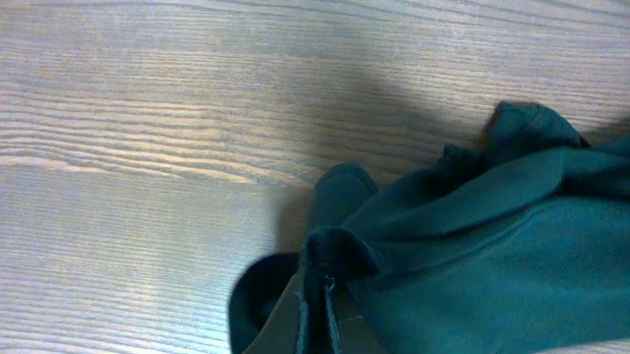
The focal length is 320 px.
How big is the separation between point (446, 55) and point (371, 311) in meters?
0.273

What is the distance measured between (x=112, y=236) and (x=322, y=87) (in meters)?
0.266

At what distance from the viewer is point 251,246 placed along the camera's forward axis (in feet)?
1.039

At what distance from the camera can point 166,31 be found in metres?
0.360

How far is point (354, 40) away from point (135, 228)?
30.5cm

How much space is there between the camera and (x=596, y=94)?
0.331m

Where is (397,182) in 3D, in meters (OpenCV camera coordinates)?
(0.076, 0.005, 0.303)

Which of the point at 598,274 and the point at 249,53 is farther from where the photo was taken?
the point at 249,53

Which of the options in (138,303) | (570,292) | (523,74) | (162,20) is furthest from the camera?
(162,20)

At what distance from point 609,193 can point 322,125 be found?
28.1 centimetres

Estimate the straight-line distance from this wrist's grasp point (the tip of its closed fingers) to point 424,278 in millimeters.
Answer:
213

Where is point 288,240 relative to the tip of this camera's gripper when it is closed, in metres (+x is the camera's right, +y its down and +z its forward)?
(-0.027, 0.028, 0.220)

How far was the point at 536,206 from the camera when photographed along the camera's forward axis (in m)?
0.284

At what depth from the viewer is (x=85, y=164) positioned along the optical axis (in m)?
0.336

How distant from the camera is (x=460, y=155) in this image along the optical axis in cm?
31.6

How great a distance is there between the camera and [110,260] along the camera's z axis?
12.55 inches

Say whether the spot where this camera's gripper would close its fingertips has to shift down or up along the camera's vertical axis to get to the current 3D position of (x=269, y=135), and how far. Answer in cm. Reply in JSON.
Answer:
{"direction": "up", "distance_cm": 7.8}

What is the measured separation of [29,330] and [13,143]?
0.644 feet

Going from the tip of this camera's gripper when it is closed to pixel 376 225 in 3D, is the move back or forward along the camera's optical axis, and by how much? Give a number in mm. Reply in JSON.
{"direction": "forward", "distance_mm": 187}

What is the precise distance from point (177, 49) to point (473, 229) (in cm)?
35.9

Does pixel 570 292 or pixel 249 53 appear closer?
pixel 570 292

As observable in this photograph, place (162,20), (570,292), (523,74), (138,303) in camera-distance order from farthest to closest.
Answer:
(162,20)
(523,74)
(138,303)
(570,292)

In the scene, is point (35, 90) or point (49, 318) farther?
point (35, 90)

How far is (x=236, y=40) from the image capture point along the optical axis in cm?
35.5

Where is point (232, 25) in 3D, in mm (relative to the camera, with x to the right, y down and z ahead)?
(-95, -172, 358)

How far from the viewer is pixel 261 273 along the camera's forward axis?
12.10 inches

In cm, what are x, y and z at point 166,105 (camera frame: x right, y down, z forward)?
(-16.3, -7.8, 34.4)
